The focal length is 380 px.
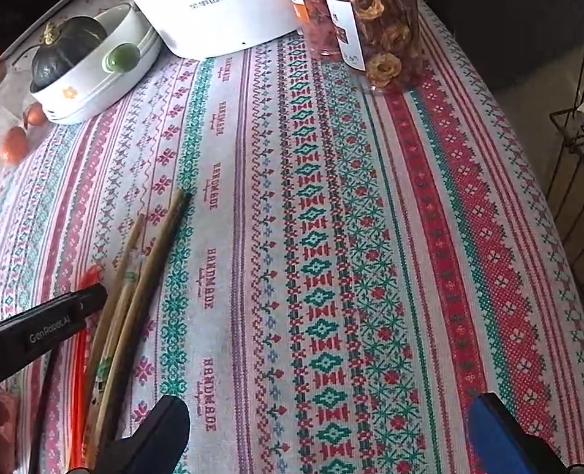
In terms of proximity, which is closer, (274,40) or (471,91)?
(471,91)

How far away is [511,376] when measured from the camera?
140 millimetres

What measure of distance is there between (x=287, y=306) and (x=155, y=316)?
0.09 metres

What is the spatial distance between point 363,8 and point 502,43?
46.2 cm

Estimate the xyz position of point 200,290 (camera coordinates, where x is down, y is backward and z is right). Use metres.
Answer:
(0.031, -0.223, -0.056)

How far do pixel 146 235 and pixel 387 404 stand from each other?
19.9cm

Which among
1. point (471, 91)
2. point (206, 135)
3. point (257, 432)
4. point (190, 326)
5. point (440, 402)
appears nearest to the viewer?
point (440, 402)

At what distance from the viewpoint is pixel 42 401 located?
22.4 centimetres

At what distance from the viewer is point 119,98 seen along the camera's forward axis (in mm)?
369

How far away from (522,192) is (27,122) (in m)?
0.58

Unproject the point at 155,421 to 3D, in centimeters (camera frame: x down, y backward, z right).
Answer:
(4.8, -8.9, -3.9)

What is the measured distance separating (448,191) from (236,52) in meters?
0.26

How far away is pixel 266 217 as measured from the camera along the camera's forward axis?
0.765 ft

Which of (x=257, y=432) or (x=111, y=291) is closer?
(x=257, y=432)

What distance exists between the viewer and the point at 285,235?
22.2cm

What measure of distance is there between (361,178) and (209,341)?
13.0 centimetres

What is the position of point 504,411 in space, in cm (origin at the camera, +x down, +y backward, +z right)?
(4.7, -8.3, 5.8)

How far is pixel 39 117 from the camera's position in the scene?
428 millimetres

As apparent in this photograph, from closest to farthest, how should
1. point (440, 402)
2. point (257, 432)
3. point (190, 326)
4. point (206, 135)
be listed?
point (440, 402), point (257, 432), point (190, 326), point (206, 135)

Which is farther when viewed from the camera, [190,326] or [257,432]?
[190,326]

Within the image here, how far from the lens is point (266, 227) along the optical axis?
0.23 meters

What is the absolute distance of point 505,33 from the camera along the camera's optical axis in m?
0.48

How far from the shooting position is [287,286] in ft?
0.67
